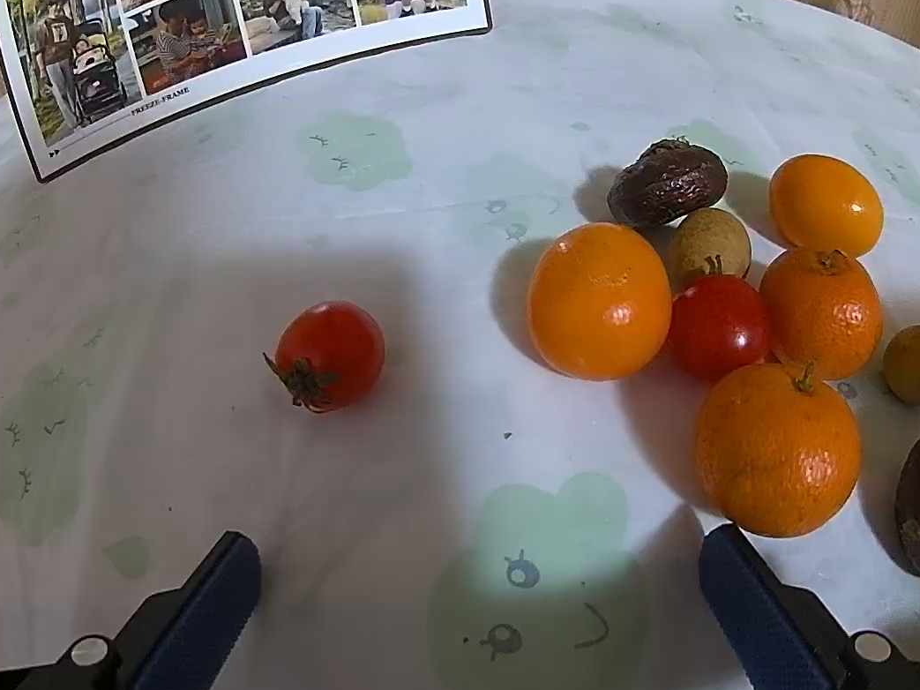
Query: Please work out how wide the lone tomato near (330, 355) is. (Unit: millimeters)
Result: approximately 27 millimeters
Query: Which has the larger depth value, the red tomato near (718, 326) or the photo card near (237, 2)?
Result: the photo card
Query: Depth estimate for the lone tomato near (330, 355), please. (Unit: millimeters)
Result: approximately 122 millimeters
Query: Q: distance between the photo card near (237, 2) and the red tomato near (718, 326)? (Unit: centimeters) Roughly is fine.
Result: approximately 29 centimeters
